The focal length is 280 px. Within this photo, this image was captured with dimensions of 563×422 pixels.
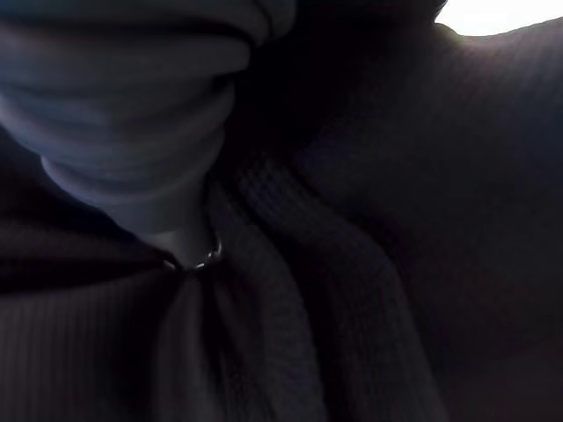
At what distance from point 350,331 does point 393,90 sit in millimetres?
56

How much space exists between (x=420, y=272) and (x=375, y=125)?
0.121 feet

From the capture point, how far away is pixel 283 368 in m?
0.063

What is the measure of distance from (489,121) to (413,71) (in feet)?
0.066

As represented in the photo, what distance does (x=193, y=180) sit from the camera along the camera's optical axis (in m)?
0.061

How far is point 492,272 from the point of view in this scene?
6.4 cm

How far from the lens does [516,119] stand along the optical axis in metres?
0.060

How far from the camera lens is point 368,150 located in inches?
2.61

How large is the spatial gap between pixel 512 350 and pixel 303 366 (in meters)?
0.048

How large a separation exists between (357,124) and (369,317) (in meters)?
0.045

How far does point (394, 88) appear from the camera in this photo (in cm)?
6.4

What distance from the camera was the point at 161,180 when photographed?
0.189 feet

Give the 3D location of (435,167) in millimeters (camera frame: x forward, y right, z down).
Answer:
(67, 40, -14)

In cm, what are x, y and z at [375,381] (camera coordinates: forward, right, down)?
(6.1, 2.3, 3.4)

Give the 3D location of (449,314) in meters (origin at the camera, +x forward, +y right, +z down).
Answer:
(0.066, 0.043, 0.021)

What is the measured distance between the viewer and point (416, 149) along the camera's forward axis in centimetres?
6.7

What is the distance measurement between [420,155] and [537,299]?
4.1 cm

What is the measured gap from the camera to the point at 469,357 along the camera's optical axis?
0.066 m
